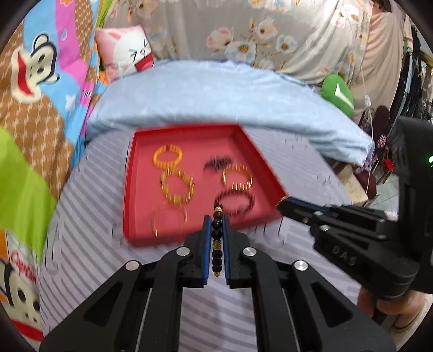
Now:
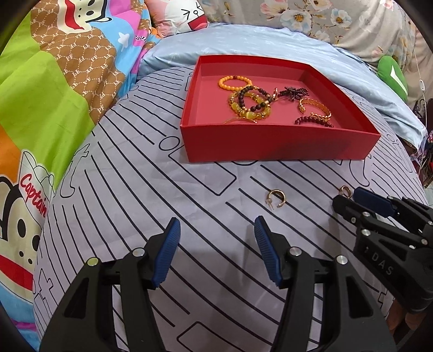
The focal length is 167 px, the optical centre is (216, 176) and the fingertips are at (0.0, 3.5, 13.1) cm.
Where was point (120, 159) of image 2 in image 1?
[85, 244]
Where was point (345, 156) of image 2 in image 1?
[258, 225]
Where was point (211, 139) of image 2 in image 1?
[145, 239]
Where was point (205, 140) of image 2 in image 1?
[142, 239]
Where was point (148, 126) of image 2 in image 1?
[100, 209]
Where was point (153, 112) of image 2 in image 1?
[102, 192]
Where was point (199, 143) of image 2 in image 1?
[139, 238]
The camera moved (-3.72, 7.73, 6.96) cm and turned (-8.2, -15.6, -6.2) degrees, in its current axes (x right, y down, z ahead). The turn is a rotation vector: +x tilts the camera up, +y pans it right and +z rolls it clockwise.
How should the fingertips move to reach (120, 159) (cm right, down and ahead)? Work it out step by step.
Same point in image 1: (85, 244)
Lens distortion: too large to triangulate
Depth: about 18.2 cm
Right of the camera: about -11.9 cm
Down from the camera: about -2.0 cm
Offset = (right, down, depth) - fingertips = (-11.9, -2.0, 18.2) - (0.0, 3.5, 13.1) = (-11.9, -5.5, 5.1) cm
Between the fingers? no
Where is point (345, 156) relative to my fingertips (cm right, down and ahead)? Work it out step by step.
Same point in image 1: (258, 225)
Lens distortion: too large to triangulate
Depth: about 16.4 cm
Right of the camera: about 16.4 cm
Down from the camera: about -2.5 cm
Offset = (right, down, depth) - fingertips = (16.4, -2.5, 16.4) - (0.0, 3.5, 13.1) = (16.4, -6.0, 3.3) cm
Between the fingers? no
